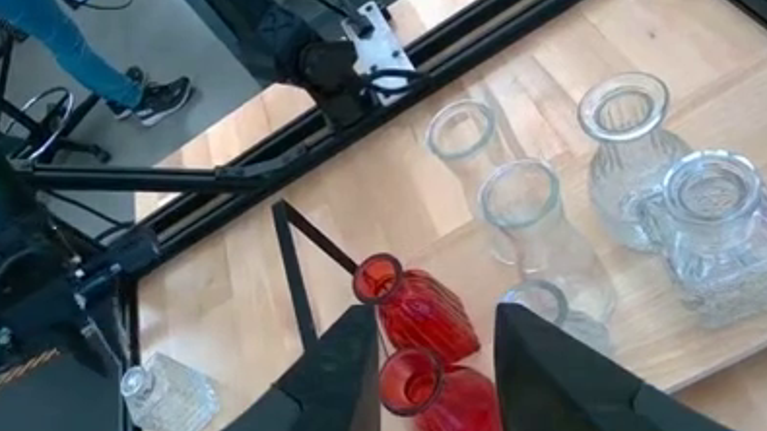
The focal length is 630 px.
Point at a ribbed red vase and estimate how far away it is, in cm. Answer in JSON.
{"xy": [426, 321], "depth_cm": 43.2}
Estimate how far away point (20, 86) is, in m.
3.138
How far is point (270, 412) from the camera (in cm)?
6.9
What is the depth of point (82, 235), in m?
0.719
